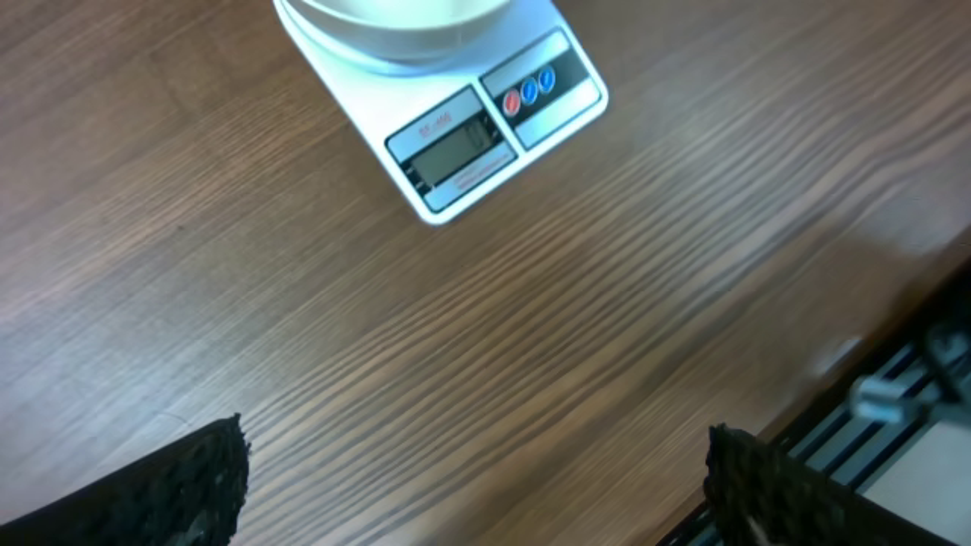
L/R offset to the scale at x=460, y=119 from the tips?
-> Left 0.016 m.
How far forward along the gripper's pointing direction does the scale sit relative to the gripper's fingertips?
[A] 0.247 m
[B] 0.168 m
[C] 0.538 m
[D] 0.365 m
-> A
